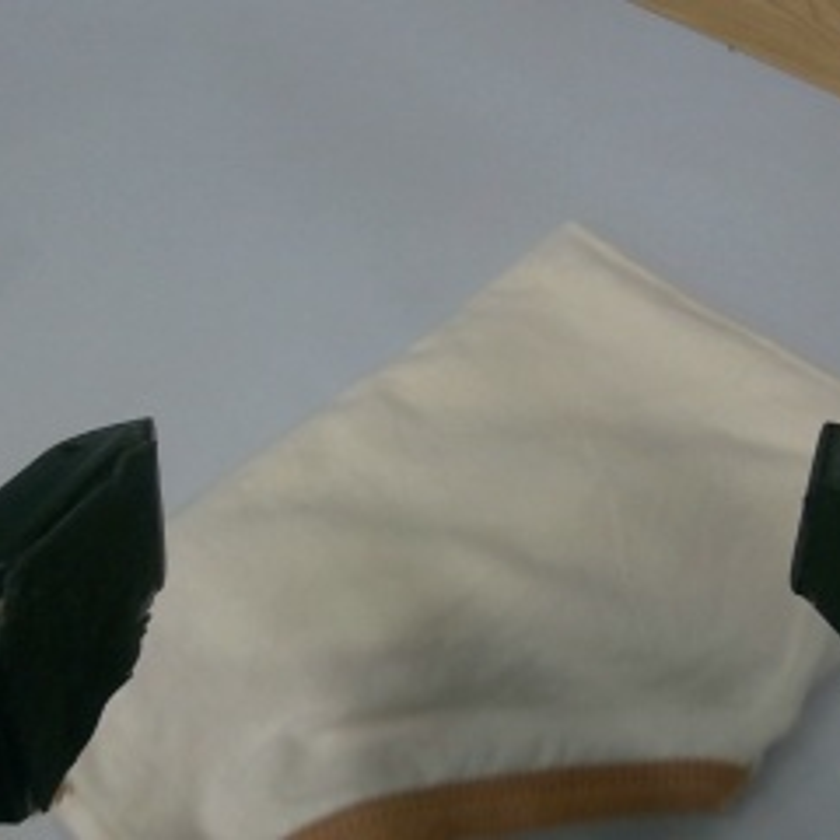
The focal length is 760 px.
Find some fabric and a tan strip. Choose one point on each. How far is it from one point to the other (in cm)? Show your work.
Fabric: pixel (488, 642), depth ≈ 20.1 cm
Tan strip: pixel (575, 796), depth ≈ 16.7 cm
Difference across the image ≈ 2.9 cm
Depth difference = 20.1 − 16.7 = 3.4 cm
Distance = √(difference across the image² + depth difference²) = √(2.9² + 3.4²) = 4.5 cm
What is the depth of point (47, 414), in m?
0.257
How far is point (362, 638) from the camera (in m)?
0.205
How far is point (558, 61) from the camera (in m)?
0.332
